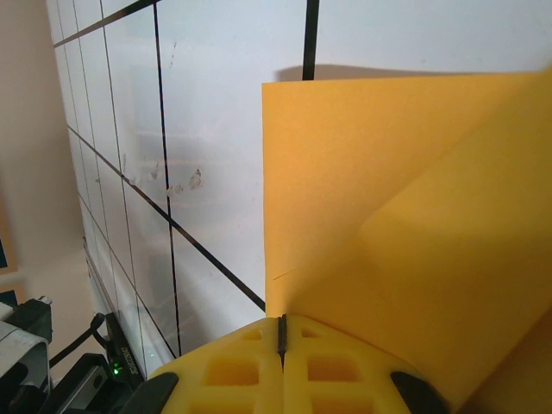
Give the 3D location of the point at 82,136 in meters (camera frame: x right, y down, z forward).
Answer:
(-0.216, -0.083, 0.378)

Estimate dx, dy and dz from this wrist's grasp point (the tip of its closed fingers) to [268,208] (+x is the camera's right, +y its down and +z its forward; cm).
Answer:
(-0.4, -3.5, 0.2)

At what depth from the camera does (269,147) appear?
89 millimetres

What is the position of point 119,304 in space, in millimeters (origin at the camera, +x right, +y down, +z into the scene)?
(-174, 105, 377)

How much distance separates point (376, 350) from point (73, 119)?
45.7cm

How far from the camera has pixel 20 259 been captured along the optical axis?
0.535 meters

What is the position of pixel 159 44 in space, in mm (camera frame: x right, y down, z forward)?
(-50, -71, 145)

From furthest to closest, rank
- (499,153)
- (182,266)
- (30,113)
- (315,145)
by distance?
(30,113) → (182,266) → (315,145) → (499,153)

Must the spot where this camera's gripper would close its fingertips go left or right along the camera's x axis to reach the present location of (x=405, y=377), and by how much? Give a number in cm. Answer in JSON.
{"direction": "right", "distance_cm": 2.1}

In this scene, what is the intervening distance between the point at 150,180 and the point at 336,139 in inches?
5.79

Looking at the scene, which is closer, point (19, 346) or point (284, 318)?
point (284, 318)

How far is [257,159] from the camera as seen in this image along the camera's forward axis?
10.0cm

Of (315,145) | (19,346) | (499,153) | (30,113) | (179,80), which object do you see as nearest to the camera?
(499,153)

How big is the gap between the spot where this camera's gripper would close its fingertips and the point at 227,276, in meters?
0.045

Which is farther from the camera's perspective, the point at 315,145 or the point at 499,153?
the point at 315,145

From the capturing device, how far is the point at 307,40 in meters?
0.075

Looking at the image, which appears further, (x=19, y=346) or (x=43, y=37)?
(x=43, y=37)

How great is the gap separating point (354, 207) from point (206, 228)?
0.083 metres

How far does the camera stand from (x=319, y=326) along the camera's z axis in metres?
0.082

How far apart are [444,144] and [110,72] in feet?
0.756

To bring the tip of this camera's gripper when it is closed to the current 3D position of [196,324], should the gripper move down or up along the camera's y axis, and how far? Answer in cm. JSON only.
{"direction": "down", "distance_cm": 2.4}

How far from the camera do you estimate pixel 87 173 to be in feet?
1.309

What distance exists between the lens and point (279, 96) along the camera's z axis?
81mm

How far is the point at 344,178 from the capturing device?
0.070m

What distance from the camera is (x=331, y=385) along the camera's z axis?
2.34 inches

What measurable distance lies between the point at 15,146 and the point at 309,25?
0.555 metres

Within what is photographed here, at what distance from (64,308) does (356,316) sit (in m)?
0.682
